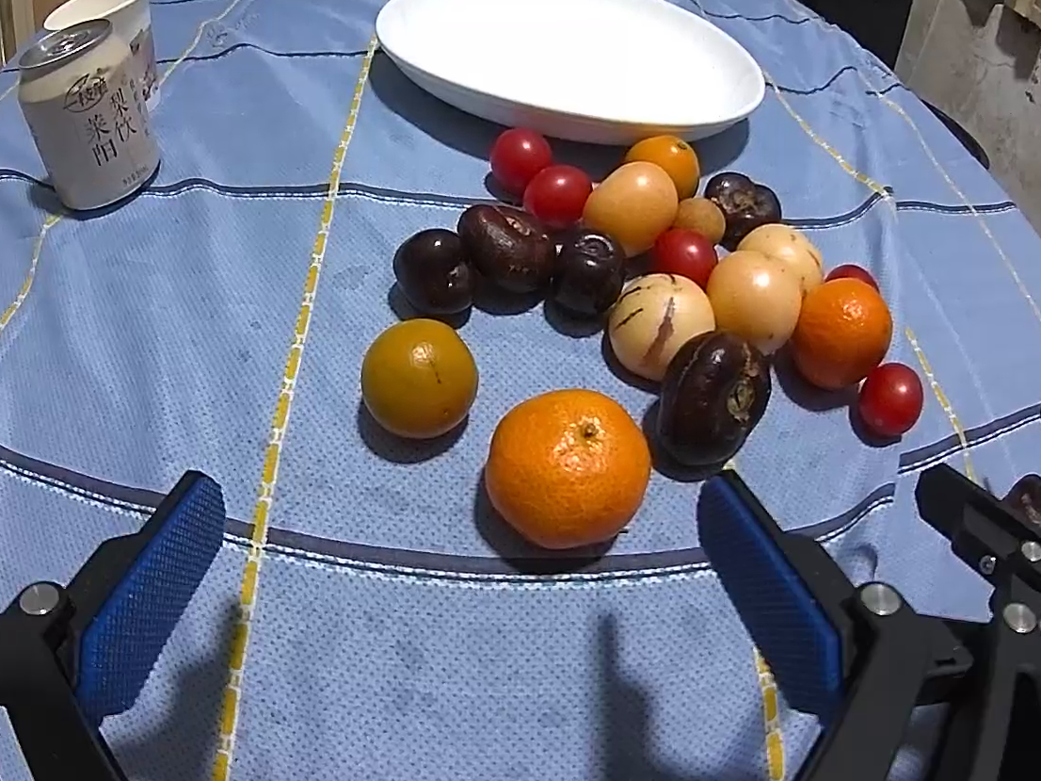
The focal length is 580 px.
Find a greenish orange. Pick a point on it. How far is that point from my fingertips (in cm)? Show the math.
Where the fingertips would meet: at (458, 468), depth ≈ 13.1 cm
Greenish orange: at (419, 378), depth ≈ 16.9 cm
Forward = object depth − fingertip depth = 16.9 − 13.1 = 3.8 cm
Right of the fingertips ≈ -1.1 cm
Down from the fingertips ≈ -1.7 cm
Straight-line distance = √(forward² + right² + down²) = √(3.8² + (-1.1)² + (-1.7)²) = 4.3 cm
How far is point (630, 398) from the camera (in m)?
0.203
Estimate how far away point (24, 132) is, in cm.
30.2
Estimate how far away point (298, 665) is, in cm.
13.9
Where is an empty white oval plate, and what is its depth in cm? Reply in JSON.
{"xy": [568, 55], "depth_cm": 37.6}
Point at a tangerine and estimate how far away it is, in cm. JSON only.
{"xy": [568, 469], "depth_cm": 14.5}
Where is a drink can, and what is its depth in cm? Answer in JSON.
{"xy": [92, 116], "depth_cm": 22.5}
